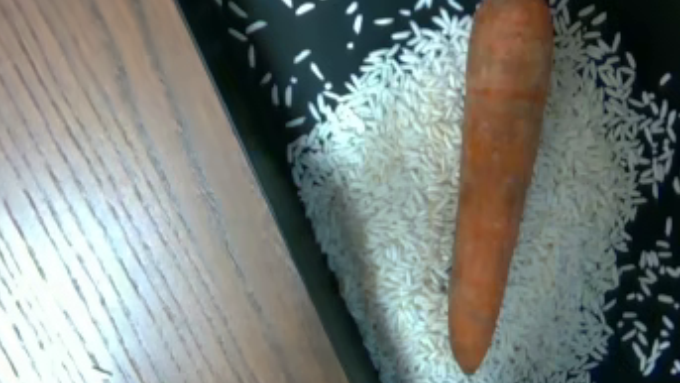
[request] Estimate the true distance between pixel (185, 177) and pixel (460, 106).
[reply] around 99 mm
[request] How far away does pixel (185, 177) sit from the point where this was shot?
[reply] around 224 mm
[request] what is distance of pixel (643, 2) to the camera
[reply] around 230 mm
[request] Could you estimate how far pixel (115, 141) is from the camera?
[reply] around 221 mm
